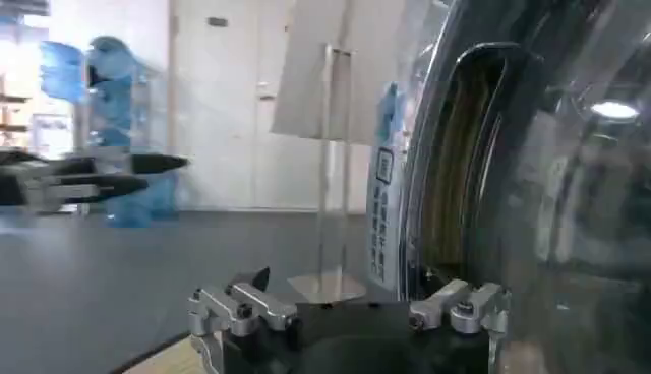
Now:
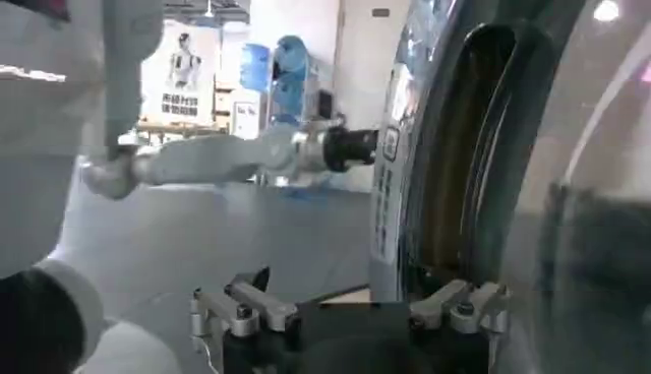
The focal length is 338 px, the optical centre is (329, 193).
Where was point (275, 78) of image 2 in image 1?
[91, 86]
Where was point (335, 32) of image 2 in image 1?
[166, 37]
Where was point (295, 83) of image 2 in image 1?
[121, 93]
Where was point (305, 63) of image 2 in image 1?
[132, 70]
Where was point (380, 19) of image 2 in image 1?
[219, 29]
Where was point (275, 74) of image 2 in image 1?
[91, 81]
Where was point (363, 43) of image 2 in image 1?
[200, 51]
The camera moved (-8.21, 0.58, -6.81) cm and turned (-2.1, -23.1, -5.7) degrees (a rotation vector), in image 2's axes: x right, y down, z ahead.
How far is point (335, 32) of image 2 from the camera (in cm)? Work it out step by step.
Same point in image 1: (166, 37)
Lens distortion: small
Corrected for the turn = (166, 37) rotated by (2.1, 23.1, 5.7) degrees = (327, 29)
Shift in x = 327 - 335 = -8 px, too small to triangulate
Depth by eye ~ 304.0 cm
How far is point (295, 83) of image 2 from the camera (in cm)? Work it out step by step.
Same point in image 1: (121, 93)
Lens distortion: small
Corrected for the turn = (121, 93) rotated by (2.1, 23.1, 5.7) degrees = (287, 82)
Shift in x = 287 - 295 = -8 px, too small to triangulate
Depth by eye ~ 295.6 cm
